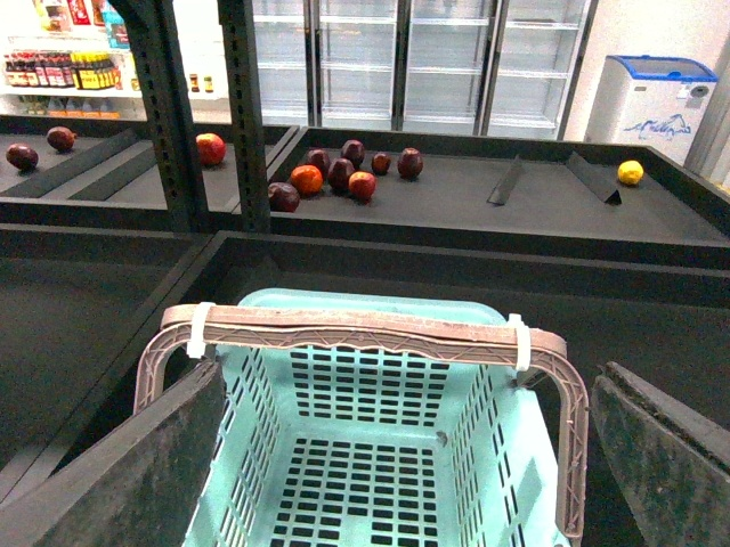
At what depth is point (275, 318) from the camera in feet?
0.964

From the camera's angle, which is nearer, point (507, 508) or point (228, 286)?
point (507, 508)

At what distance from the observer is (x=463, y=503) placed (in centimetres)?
48.3

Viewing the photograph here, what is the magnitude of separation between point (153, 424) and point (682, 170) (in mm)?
1629

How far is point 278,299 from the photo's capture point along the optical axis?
51.8 centimetres

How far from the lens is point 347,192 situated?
1.331 metres

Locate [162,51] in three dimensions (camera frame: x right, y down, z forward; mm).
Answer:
(-336, -378, 749)

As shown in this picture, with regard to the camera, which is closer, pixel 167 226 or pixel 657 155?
pixel 167 226

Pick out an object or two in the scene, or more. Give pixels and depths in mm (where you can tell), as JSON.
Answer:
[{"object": "basket", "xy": [376, 303]}, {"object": "handles", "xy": [355, 333], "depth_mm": 285}]

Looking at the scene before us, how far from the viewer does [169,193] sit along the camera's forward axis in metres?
0.885

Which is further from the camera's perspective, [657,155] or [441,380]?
[657,155]

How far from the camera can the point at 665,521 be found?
3.09 inches

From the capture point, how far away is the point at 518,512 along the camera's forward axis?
35.1 centimetres

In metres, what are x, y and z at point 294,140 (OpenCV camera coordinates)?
(-0.231, -0.458, 1.500)

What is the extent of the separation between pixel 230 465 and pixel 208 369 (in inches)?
14.75

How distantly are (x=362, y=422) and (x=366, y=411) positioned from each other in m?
0.018

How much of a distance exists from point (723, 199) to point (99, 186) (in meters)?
1.657

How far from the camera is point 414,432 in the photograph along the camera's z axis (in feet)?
1.896
